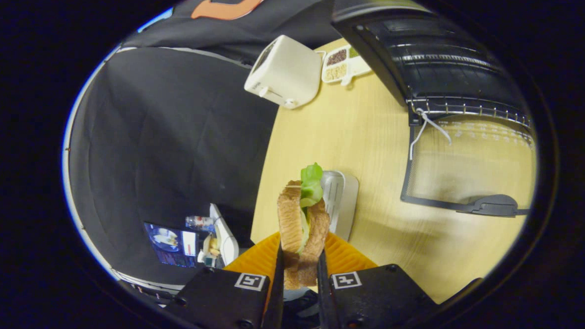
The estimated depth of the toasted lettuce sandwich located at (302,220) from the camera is 115 mm.
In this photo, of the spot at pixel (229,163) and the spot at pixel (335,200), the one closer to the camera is the spot at pixel (335,200).
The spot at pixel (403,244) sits 171 mm from the camera.
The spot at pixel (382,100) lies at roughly 254 mm from the camera.
